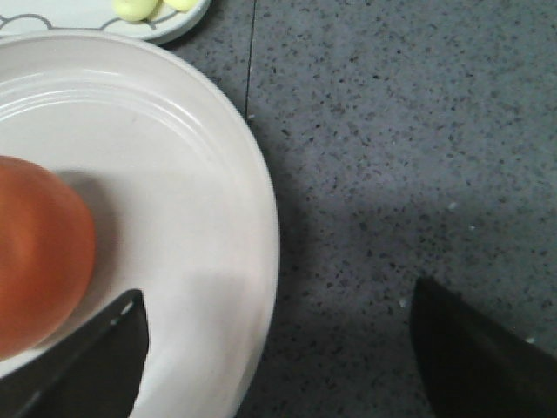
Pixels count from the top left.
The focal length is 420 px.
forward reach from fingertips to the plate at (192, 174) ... 2.7 inches
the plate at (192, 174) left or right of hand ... left
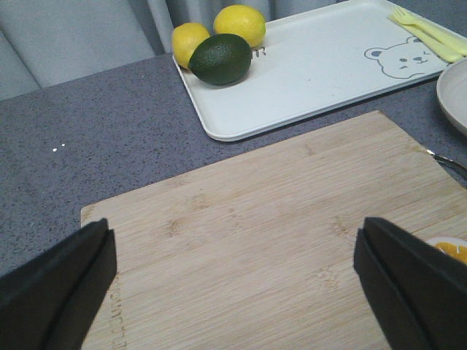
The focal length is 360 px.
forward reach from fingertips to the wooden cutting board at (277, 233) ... 6.3 inches
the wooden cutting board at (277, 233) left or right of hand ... right
